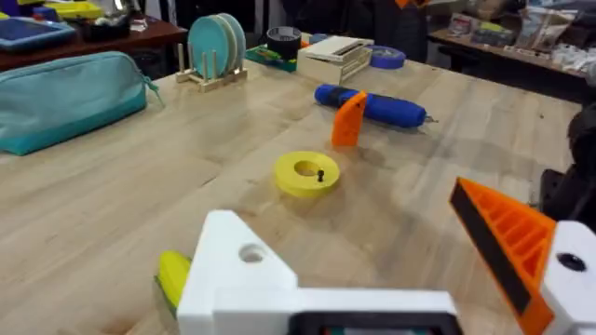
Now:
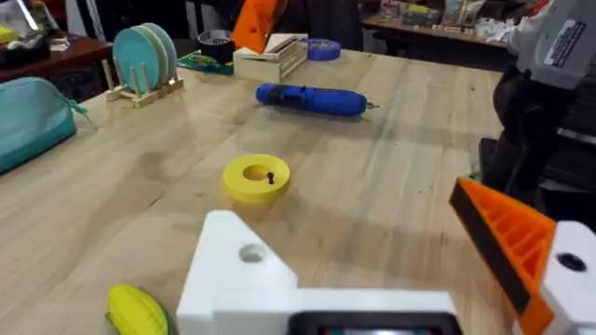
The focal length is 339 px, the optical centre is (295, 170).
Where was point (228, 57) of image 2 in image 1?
[292, 54]
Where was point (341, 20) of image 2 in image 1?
[407, 31]
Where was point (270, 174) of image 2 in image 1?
[320, 172]
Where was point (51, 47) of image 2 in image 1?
[131, 27]
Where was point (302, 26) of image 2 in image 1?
[366, 32]
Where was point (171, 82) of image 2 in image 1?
[236, 71]
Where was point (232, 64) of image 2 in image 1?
[295, 61]
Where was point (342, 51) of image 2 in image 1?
[406, 61]
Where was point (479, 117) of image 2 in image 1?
[544, 147]
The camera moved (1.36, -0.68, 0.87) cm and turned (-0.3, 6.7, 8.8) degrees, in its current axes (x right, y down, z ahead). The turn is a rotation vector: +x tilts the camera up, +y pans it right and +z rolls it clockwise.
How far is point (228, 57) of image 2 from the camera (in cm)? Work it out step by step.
In image 1: (292, 54)
Lens distortion: small
Without the rotation = (292, 54) rotated by (0.3, -6.7, -8.8) degrees = (234, 56)
Disparity in x = 234 - 228 = 6 px, too small to triangulate
Depth ~ 80.6 cm
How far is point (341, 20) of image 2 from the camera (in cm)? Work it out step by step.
In image 1: (407, 31)
Lens distortion: small
Without the rotation = (407, 31) rotated by (0.3, -6.7, -8.8) degrees = (343, 21)
Disparity in x = 343 - 341 = 2 px, too small to triangulate
Depth ~ 164.2 cm
